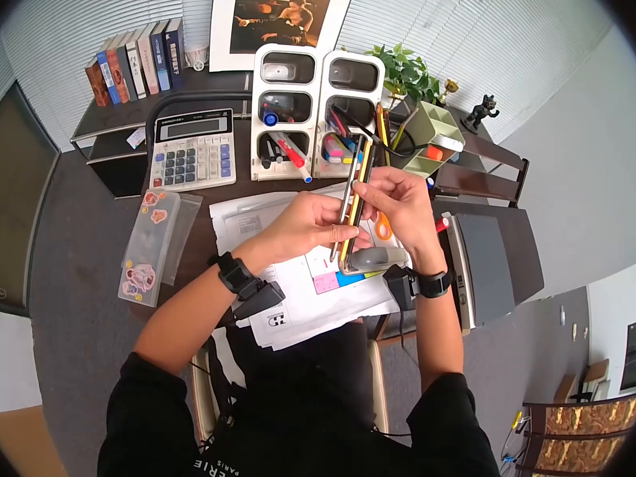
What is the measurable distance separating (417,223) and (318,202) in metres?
0.127

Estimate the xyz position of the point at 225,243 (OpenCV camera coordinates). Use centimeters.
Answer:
(-14.2, 0.7, 36.0)

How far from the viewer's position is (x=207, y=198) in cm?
37.9

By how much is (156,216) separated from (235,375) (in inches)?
14.64

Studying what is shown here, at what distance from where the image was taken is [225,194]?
389 millimetres

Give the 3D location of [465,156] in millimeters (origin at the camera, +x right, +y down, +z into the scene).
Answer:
(914, -504, 1259)

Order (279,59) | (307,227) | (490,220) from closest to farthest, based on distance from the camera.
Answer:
(307,227) < (279,59) < (490,220)

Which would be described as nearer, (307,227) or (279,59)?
(307,227)

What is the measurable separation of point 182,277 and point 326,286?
0.741 ft

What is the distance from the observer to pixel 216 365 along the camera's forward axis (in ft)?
1.655

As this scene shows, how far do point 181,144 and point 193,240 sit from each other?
0.618ft

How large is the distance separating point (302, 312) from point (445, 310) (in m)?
0.214

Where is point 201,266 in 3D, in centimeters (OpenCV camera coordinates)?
(-17.9, 4.2, 34.5)

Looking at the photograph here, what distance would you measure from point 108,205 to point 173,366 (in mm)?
1174

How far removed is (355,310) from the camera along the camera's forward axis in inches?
14.97

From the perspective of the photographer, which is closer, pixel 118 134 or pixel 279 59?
pixel 279 59

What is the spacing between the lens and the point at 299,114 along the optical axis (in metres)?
0.437

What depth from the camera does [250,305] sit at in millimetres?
310

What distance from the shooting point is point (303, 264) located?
1.249 feet

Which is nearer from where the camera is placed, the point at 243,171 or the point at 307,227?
the point at 307,227

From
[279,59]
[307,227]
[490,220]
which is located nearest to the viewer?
[307,227]

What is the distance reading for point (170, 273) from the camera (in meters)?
0.326

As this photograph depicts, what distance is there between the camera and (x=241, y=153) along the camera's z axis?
43.2 centimetres
